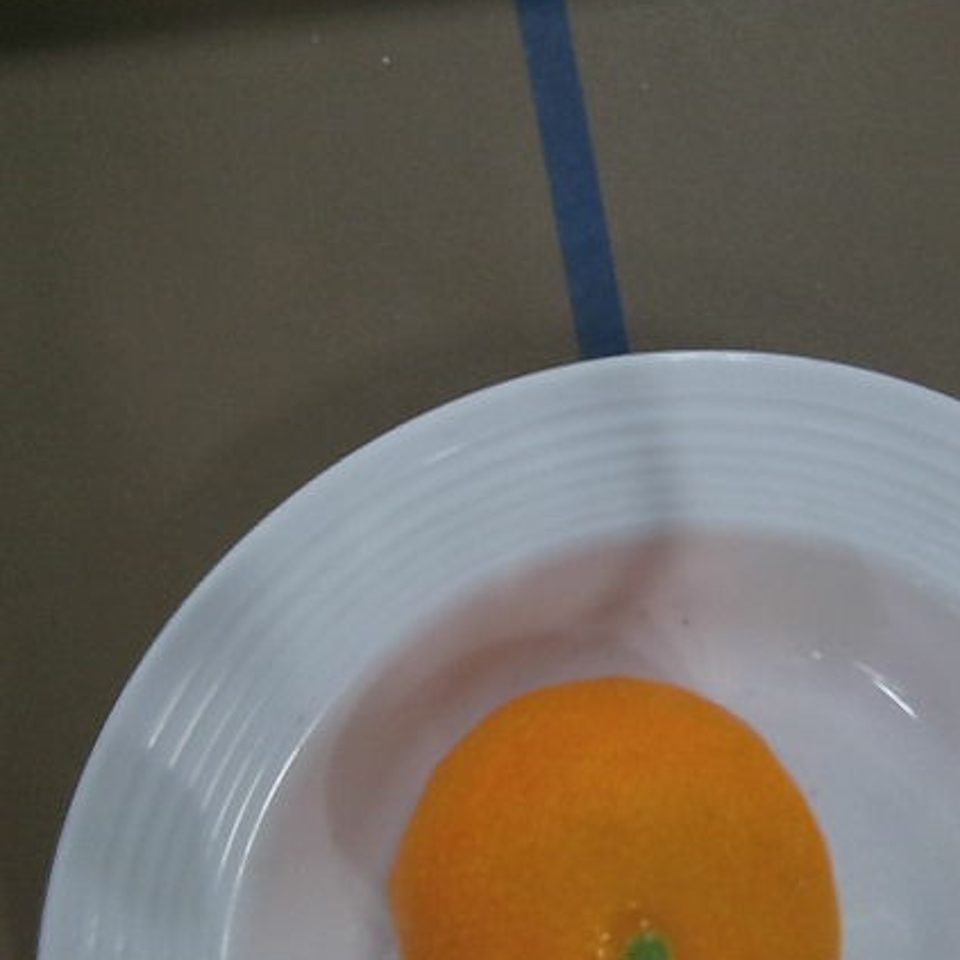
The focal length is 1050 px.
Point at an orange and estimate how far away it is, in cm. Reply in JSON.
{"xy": [613, 872], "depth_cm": 15.4}
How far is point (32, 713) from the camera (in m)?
0.203
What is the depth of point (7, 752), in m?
0.203
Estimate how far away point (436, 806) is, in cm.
17.5
